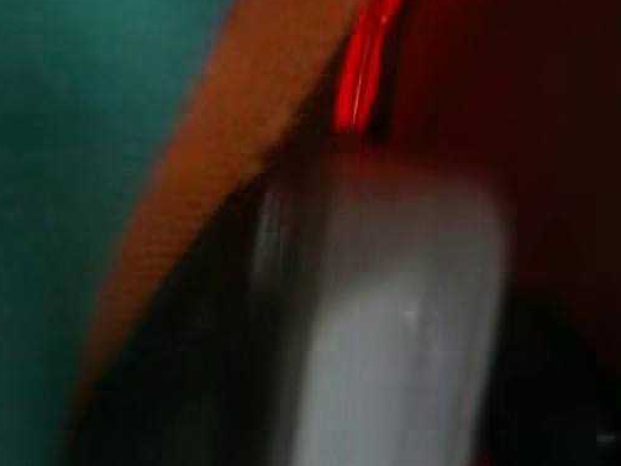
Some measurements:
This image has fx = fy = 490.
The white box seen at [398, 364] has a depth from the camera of 0.055 m.
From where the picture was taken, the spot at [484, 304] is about 0.058 m away.
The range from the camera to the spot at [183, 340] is 0.059 m.
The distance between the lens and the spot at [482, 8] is 0.088 m.
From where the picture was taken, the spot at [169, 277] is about 0.063 m away.
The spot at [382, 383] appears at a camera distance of 0.056 m.
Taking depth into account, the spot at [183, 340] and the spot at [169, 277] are 0.009 m apart.
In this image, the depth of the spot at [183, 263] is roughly 0.063 m.
